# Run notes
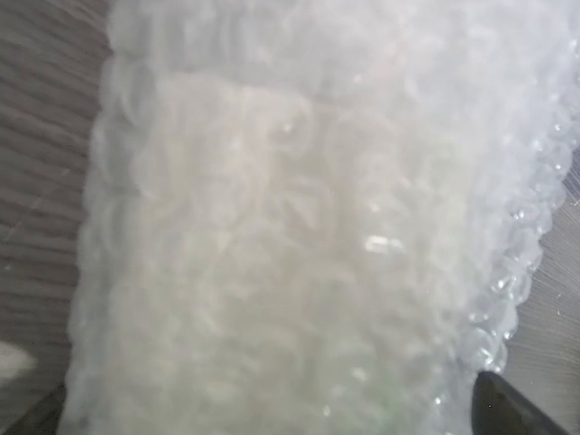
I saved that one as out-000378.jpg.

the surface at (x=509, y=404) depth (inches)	3.4
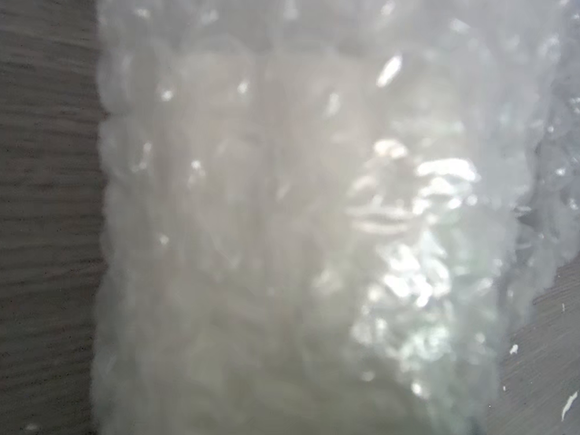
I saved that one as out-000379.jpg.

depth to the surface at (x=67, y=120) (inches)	3.4
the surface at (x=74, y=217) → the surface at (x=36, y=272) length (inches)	0.5
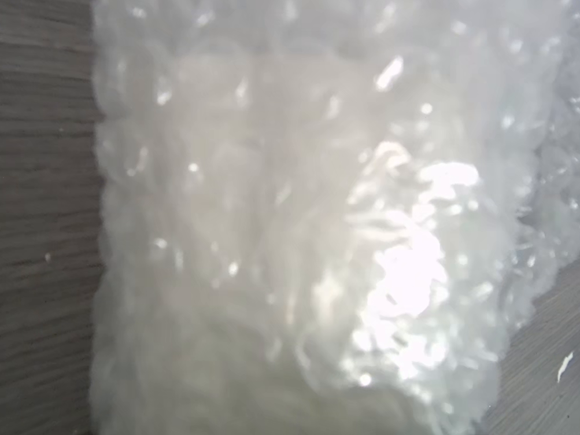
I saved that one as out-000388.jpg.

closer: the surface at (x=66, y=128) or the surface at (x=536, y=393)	surface at (x=66, y=128)
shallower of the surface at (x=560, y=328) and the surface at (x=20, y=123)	surface at (x=20, y=123)
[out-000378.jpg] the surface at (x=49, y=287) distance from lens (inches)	3.5
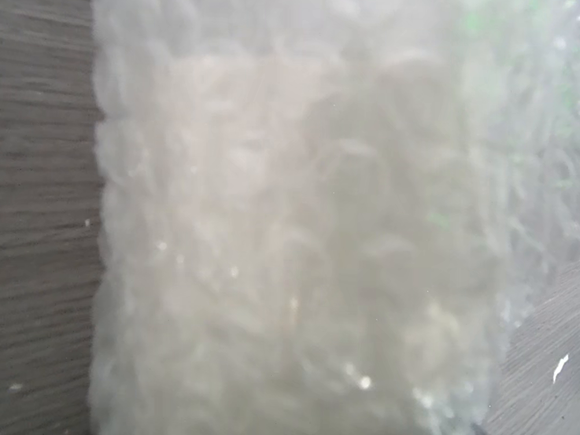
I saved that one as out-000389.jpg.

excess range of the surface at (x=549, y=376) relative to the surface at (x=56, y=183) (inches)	8.6
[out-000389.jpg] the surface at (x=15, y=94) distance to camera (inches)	3.4
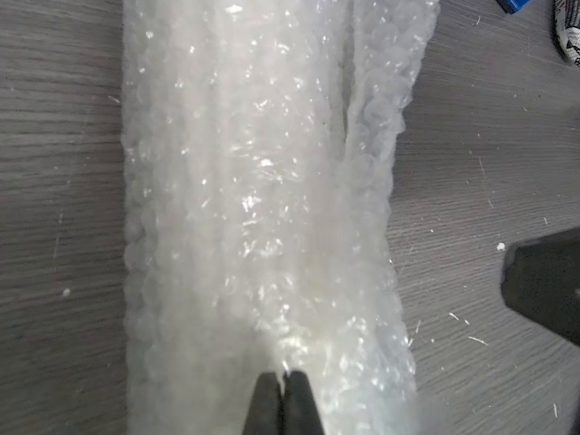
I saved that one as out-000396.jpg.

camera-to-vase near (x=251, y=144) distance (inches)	4.1
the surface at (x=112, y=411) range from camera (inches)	5.3
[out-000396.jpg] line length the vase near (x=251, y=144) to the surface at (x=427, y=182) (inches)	7.3
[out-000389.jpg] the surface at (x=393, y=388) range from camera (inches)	2.7
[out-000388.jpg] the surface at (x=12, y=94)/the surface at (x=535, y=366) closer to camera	surface at (x=12, y=94)
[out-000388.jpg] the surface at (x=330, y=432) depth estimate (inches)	2.5
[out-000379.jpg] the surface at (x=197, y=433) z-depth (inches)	2.6
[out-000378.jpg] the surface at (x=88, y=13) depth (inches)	3.1
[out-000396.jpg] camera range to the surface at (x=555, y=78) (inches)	16.9
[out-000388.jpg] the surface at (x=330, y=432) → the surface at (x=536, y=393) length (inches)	10.8
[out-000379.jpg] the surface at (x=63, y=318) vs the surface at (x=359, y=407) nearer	surface at (x=359, y=407)
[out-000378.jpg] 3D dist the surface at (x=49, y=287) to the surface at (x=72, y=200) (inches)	0.8
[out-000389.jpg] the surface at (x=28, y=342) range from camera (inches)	3.7
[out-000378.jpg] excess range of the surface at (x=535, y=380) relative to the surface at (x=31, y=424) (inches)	10.3
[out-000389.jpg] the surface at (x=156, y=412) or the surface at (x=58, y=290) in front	surface at (x=156, y=412)
